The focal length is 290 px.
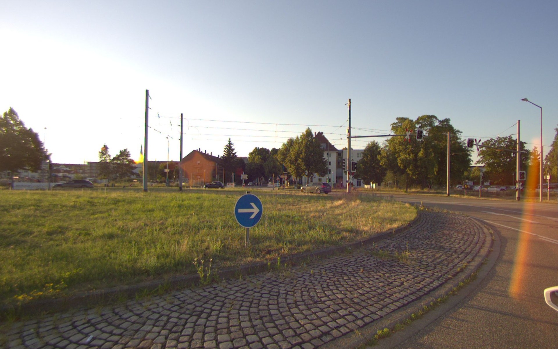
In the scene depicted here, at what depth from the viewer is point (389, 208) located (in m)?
12.1

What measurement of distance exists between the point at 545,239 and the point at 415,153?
4085 centimetres

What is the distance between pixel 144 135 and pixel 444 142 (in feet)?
152

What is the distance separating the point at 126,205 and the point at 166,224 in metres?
4.57

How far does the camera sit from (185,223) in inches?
273

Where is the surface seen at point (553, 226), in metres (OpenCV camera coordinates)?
(9.42, 1.66, 9.91)

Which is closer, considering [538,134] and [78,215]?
[78,215]

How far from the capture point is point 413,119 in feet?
164

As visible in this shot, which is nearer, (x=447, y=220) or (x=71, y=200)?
(x=447, y=220)

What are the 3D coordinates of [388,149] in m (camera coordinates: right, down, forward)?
(19.47, -4.78, 52.08)

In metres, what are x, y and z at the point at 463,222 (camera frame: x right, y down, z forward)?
(6.23, 1.50, 9.75)

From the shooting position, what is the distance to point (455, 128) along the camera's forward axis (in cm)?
5921

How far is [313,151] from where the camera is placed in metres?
57.6

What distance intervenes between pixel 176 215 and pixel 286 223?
335cm

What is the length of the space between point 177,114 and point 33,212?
25547 millimetres

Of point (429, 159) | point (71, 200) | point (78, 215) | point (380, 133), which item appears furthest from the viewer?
point (429, 159)

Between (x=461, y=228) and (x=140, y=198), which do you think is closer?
(x=461, y=228)

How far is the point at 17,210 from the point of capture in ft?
27.8

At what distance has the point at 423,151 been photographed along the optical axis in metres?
45.2

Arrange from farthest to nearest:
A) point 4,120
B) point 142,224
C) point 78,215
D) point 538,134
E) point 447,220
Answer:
point 4,120
point 538,134
point 447,220
point 78,215
point 142,224

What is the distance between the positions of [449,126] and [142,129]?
46824mm

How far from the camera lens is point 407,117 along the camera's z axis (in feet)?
176

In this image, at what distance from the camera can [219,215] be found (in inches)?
317
